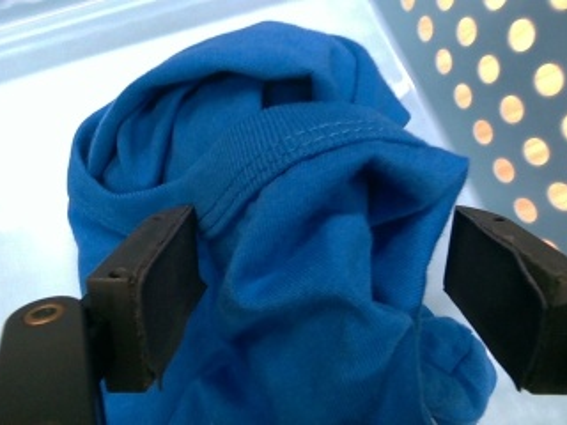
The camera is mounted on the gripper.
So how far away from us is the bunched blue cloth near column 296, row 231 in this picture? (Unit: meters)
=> About 0.067 m.
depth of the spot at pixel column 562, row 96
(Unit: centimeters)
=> About 10.1 cm.
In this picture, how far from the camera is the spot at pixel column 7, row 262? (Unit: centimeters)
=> About 13.9 cm.
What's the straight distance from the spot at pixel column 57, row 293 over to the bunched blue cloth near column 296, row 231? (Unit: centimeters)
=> About 11.1 cm.
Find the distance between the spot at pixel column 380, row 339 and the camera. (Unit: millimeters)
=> About 64 mm.
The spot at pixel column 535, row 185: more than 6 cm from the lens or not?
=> Yes.
